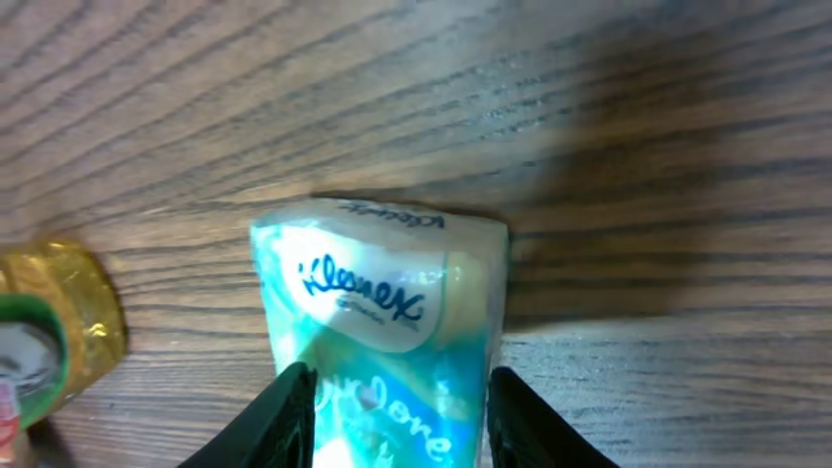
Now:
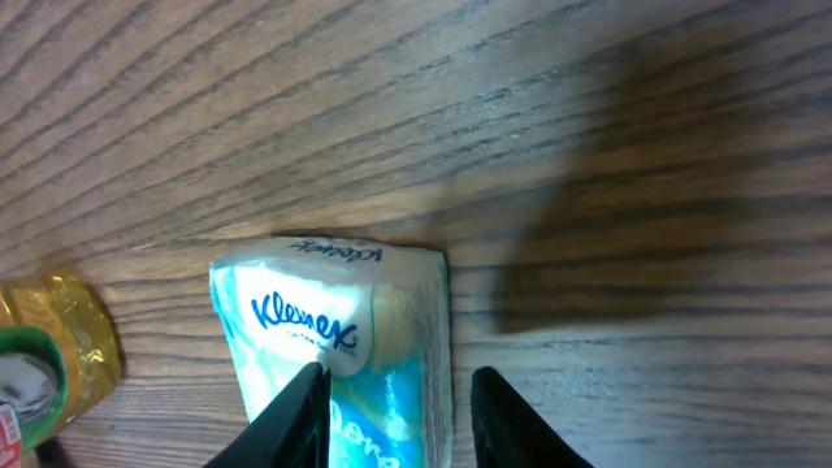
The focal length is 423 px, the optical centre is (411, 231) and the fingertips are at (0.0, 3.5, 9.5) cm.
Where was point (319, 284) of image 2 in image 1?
[381, 248]
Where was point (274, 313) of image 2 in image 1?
[324, 279]
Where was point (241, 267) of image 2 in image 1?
[288, 226]
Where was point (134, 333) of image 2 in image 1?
[140, 305]
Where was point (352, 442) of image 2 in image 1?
[397, 422]
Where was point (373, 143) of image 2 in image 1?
[426, 95]
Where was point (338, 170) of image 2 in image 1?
[383, 126]
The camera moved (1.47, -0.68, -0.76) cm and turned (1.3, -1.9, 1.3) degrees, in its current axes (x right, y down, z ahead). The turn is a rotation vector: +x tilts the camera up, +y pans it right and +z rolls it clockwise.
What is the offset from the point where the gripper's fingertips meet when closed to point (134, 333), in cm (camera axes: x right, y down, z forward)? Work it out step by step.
Match in image 1: (140, 305)
Lens distortion: small
Without the rotation = (140, 305) rotated by (-1.3, 1.9, -1.3) degrees = (160, 319)
Parallax in x = 160 - 134 = 26 px
Pixels from centre = 160 - 411 = -251 px
Depth = (focal length * move right - pixels from centre * move ahead) / parallax = (423 * 1.47 - (-251) * (-0.76)) / 26 = (621.81 - 190.76) / 26 = 431.05 / 26 = 16.6 cm
Right of the camera = (x - centre x) * depth / focal length = (134 - 411) * 16.6 / 423 = -10.9 cm
Down from the camera = (y - centre y) * depth / focal length = (333 - 231) * 16.6 / 423 = 4.0 cm
From the fingertips = (right, down, depth) - fingertips = (-10.9, 4.0, 16.6) - (0.0, 3.5, 9.5) = (-10.9, 0.5, 7.1) cm
Between the fingers? no
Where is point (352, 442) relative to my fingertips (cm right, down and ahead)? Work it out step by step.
Match in image 1: (397, 422)
Lens distortion: small
Without the rotation = (397, 422) rotated by (-1.3, 1.9, -1.3) degrees = (415, 434)
Parallax in x = 415 - 352 = 63 px
Pixels from centre = 415 - 411 = 4 px
Depth = (focal length * move right - pixels from centre * move ahead) / parallax = (423 * 1.47 - 4 * (-0.76)) / 63 = (621.81 - (-3.04)) / 63 = 624.85 / 63 = 9.9 cm
Right of the camera = (x - centre x) * depth / focal length = (352 - 411) * 9.9 / 423 = -1.4 cm
Down from the camera = (y - centre y) * depth / focal length = (442 - 231) * 9.9 / 423 = 4.9 cm
From the fingertips = (right, down, depth) - fingertips = (-1.4, 4.9, 9.9) - (0.0, 3.5, 9.5) = (-1.4, 1.4, 0.4) cm
Between the fingers? maybe
